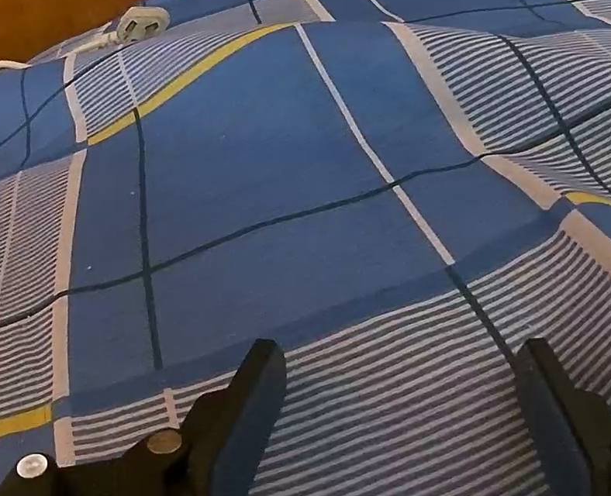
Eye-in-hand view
Does the spot at pixel (32, 194) lie farther from the camera than the spot at pixel (391, 166)? Reply YES or NO.
YES
The spot at pixel (326, 59) — depth in centimetres? Just the number.
19.6
distance from camera to the spot at pixel (25, 366) in centimetres? Just the number.
14.3
Of the spot at pixel (504, 255) and the spot at pixel (539, 358), which has the smaller depth?
spot at pixel (539, 358)
